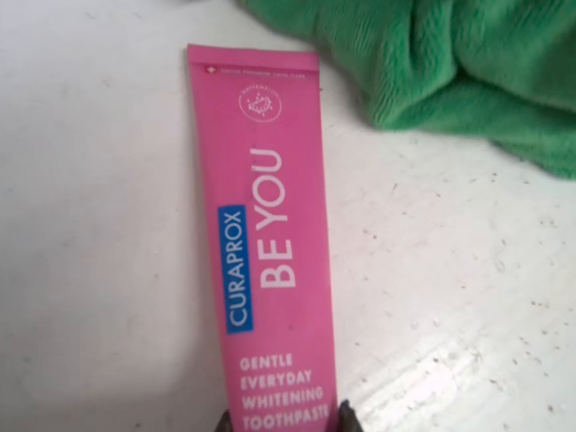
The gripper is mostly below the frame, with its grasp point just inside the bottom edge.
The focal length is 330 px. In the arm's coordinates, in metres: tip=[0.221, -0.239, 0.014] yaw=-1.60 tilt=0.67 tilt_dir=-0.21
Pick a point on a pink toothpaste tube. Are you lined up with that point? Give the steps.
Pink toothpaste tube: at (266, 255)
Where the gripper would land, going straight down: (282, 423)
Offset right in the image ~ -0.006 m
Offset up in the image ~ 0.044 m
Image right, in the arm's axes = (cos(yaw), sin(yaw)) = (cos(-1.60), sin(-1.60)) = (-0.029, -1.000)
Image up, in the arm's axes = (-sin(yaw), cos(yaw)) = (1.000, -0.029)
Move = offset right * image right + offset up * image up = -0.006 * (-0.029, -1.000) + 0.044 * (1.000, -0.029) = (0.044, 0.005) m
Target = tip + move = (0.221, -0.239) + (0.044, 0.005) = (0.265, -0.234) m
Length of the move = sqrt(0.044**2 + 0.005**2) = 0.044 m
Lined up (within 0.02 m)? 0.044 >= 0.02, so no
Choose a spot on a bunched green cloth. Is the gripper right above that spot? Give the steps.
Bunched green cloth: at (525, 77)
Where the gripper would land, going straight down: (282, 423)
Offset right in the image ~ 0.063 m
Offset up in the image ~ 0.089 m
Image right, in the arm's axes = (cos(yaw), sin(yaw)) = (cos(-1.60), sin(-1.60)) = (-0.029, -1.000)
Image up, in the arm's axes = (-sin(yaw), cos(yaw)) = (1.000, -0.029)
Move = offset right * image right + offset up * image up = 0.063 * (-0.029, -1.000) + 0.089 * (1.000, -0.029) = (0.087, -0.066) m
Target = tip + move = (0.221, -0.239) + (0.087, -0.066) = (0.308, -0.305) m
Length of the move = sqrt(0.087**2 + (-0.066)**2) = 0.109 m
Lined up (within 0.02 m)? 0.109 >= 0.02, so no
